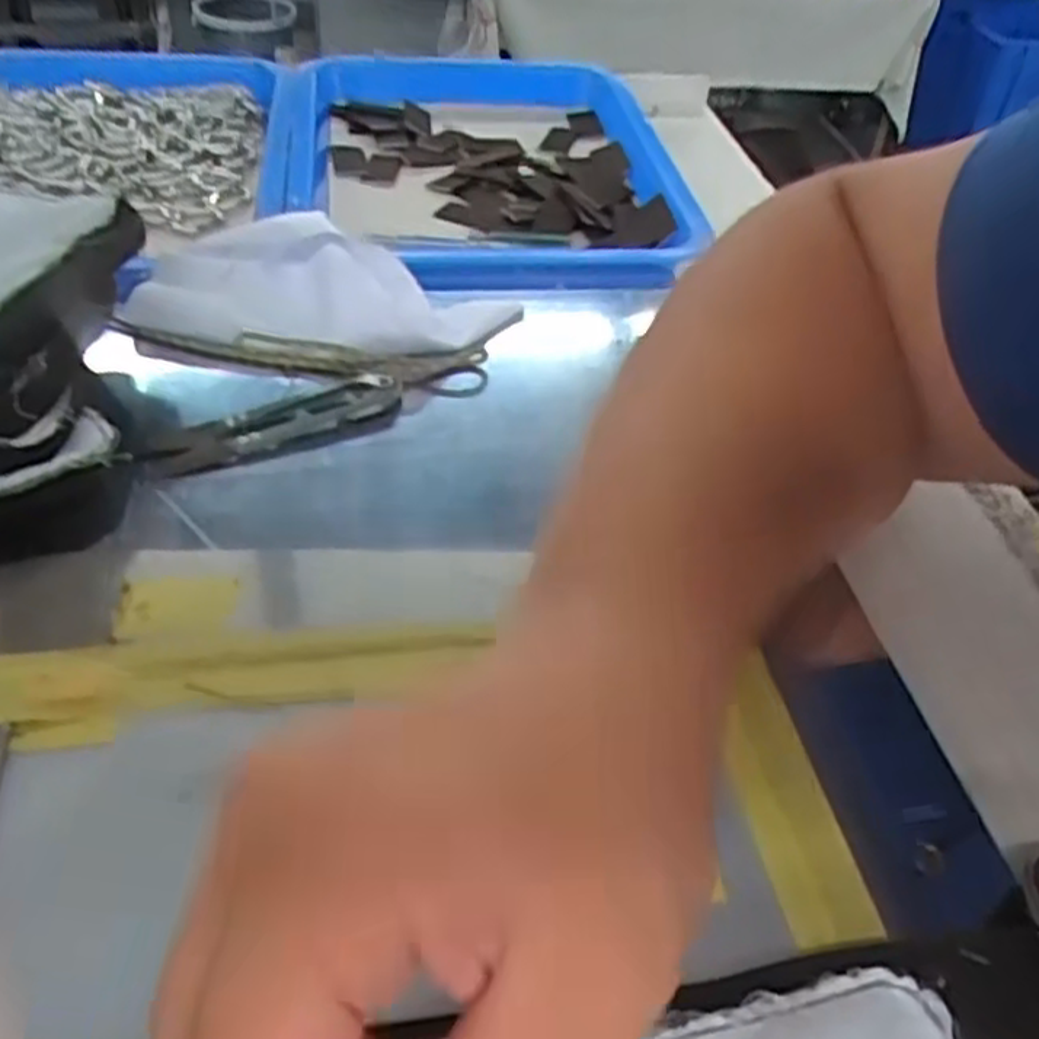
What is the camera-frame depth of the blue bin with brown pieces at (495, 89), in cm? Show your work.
Edge pixels: (284, 205), (700, 208)
Physical size across the view ≈ 25.2 cm
Apparent size = √((700 - 284)² + (208 - 205)²) = 416 px
Focal length ≈ 960 px
Depth = focal length × physical size / apparent size = 960 × 25.2 / 416 = 58.2 cm
